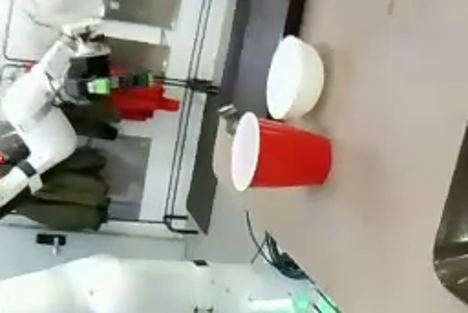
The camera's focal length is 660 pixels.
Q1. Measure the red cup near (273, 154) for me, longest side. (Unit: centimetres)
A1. about 12.7 cm

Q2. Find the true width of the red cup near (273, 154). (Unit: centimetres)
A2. about 7.7 cm

